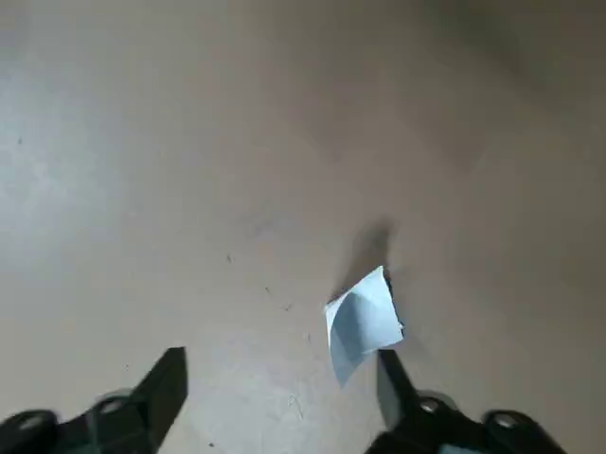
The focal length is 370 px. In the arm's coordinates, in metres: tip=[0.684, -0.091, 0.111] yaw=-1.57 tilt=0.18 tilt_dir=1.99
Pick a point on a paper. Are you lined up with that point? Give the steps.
Paper: pixel (363, 323)
Where the gripper would land: (317, 278)
Offset right in the picture ≈ 0.033 m
Offset up in the picture ≈ -0.032 m
Picture right, in the arm's axes = (cos(yaw), sin(yaw)) = (cos(-1.57), sin(-1.57)) = (0.001, -1.000)
Picture up, in the arm's axes = (-sin(yaw), cos(yaw)) = (1.000, 0.001)
Move = offset right × picture right + offset up × picture up = 0.033 × (0.001, -1.000) + (-0.032) × (1.000, 0.001) = (-0.032, -0.033) m
New position = tip + move = (0.684, -0.091) + (-0.032, -0.033) = (0.652, -0.124) m
Length of the move = √((-0.032)² + (-0.033)²) = 0.046 m
Lined up (within 0.02 m)? 0.046 ≥ 0.02, so no
